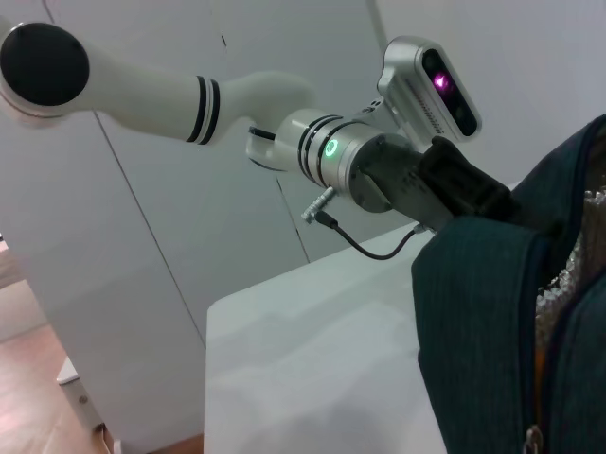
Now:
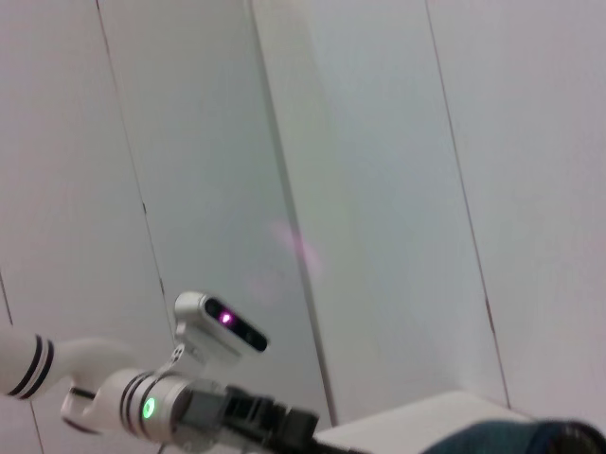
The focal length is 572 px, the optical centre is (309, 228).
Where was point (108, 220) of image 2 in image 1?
[187, 48]
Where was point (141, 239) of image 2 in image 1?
[223, 64]
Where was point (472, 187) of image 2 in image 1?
out of view
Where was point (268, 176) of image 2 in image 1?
out of view
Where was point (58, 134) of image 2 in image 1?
out of view
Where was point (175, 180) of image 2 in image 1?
out of view
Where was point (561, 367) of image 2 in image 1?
out of view
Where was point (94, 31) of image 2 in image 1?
out of view
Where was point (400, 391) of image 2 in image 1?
[509, 174]
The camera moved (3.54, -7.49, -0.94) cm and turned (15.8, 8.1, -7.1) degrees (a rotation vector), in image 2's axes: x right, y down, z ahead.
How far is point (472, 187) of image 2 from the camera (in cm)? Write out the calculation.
In image 1: out of view, so can't triangulate
Depth by eye ≈ 71.9 cm
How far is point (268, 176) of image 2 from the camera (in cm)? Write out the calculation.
In image 1: out of view, so can't triangulate
Depth by eye ≈ 152.7 cm
